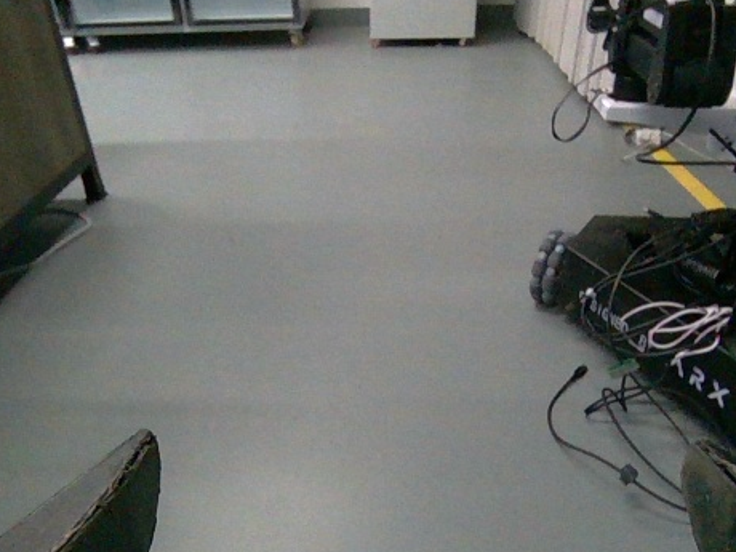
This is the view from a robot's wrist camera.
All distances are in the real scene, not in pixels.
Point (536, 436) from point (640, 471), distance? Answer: approximately 14.9cm
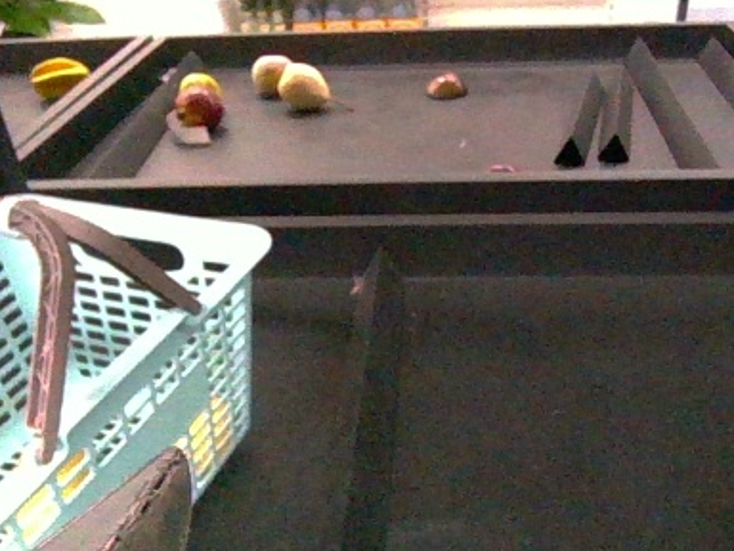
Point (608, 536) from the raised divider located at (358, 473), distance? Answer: approximately 19.6cm
